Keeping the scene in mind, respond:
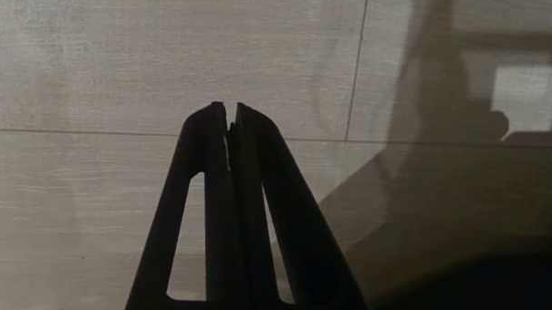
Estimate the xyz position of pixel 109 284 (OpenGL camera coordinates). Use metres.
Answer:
(-0.143, -0.111, -0.496)

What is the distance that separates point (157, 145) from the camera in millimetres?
450

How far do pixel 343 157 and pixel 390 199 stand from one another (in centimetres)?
5.5

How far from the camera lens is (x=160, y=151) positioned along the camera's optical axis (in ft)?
1.485

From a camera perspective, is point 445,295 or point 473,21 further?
point 445,295

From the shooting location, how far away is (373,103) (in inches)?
18.13

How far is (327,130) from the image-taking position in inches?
18.29

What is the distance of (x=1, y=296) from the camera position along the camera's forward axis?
488 mm

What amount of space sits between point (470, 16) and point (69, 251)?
35.6cm

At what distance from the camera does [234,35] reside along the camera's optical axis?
1.395 feet

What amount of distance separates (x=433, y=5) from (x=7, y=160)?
1.101ft

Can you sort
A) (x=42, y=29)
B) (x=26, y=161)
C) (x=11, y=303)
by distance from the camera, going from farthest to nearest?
1. (x=11, y=303)
2. (x=26, y=161)
3. (x=42, y=29)

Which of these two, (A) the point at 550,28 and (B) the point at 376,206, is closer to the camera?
(A) the point at 550,28

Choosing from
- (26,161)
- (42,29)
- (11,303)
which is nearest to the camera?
(42,29)

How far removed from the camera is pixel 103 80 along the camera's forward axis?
1.393ft

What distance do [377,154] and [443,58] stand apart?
0.085 m

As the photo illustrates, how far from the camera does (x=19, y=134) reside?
43.2 centimetres

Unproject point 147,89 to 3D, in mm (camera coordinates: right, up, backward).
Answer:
(-96, 49, -432)

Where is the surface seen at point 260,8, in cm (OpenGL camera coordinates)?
(-1.2, 10.3, -42.0)

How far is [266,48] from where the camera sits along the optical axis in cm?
43.2

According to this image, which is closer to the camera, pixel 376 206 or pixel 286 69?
pixel 286 69

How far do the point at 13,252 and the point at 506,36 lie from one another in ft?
1.368

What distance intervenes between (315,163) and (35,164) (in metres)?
0.220
